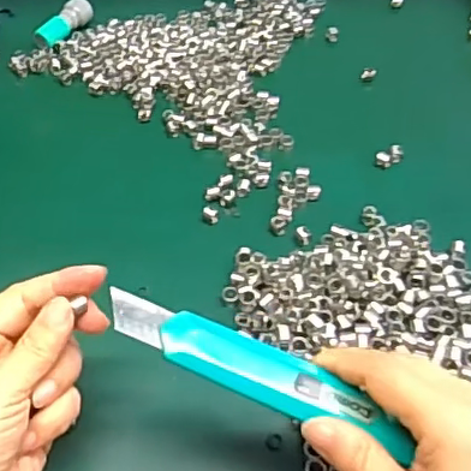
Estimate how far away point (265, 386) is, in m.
0.29
